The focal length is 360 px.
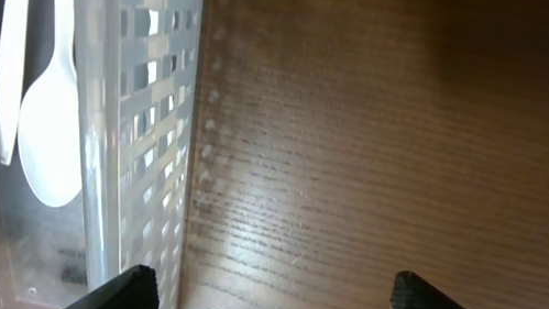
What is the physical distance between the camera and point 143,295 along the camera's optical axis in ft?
0.300

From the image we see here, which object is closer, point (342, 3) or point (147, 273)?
point (147, 273)

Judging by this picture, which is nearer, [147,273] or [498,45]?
[147,273]

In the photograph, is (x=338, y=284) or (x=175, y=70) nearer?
(x=175, y=70)

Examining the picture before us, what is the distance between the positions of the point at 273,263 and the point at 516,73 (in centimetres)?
14.1

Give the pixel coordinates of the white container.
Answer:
(143, 134)

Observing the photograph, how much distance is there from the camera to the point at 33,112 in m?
0.168

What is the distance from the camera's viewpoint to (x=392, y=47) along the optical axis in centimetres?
14.6

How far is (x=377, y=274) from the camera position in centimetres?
18.4

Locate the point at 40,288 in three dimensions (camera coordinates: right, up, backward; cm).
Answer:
(-14.4, -8.2, -21.3)

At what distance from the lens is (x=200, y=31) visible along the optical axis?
0.152m

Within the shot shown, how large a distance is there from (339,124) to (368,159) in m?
0.021

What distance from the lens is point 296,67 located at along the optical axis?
153mm

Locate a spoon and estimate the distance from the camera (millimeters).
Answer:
(48,123), 169 millimeters

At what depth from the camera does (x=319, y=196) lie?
0.172 m

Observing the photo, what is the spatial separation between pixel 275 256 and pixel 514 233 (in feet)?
0.382

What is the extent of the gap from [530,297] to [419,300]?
0.468 ft

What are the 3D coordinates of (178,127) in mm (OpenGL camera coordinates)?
(-39, 11, -147)

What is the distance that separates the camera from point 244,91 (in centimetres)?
15.9
